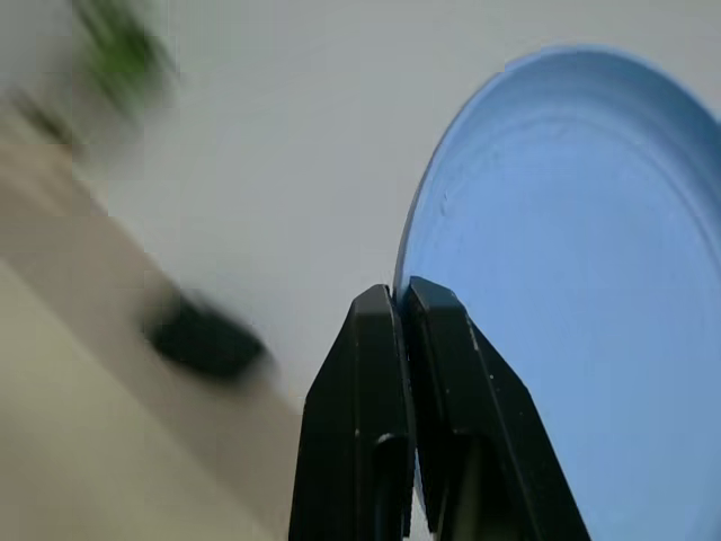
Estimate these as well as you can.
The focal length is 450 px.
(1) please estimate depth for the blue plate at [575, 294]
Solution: 140 mm.
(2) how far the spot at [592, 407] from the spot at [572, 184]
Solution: 72 mm.
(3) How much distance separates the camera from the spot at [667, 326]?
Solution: 155 mm.
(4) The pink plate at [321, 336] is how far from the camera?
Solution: Pink plate not found.
